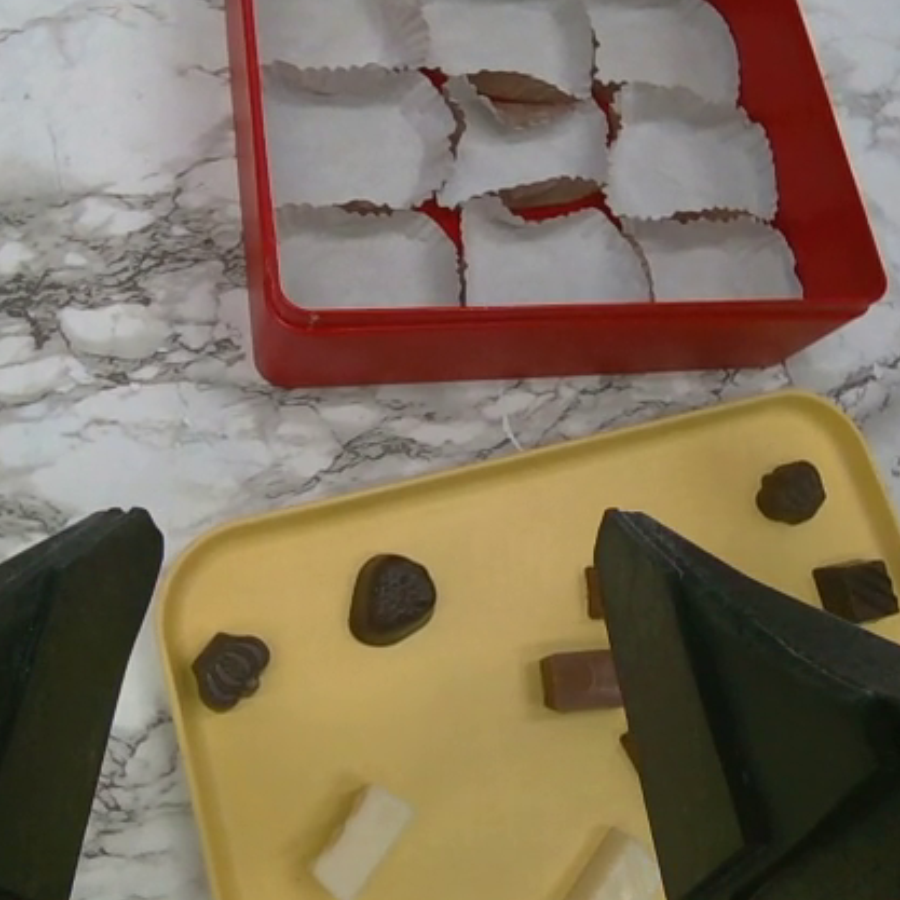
How much approach distance remains between the fingertips and the chocolate at (393,601)? 2.4 inches
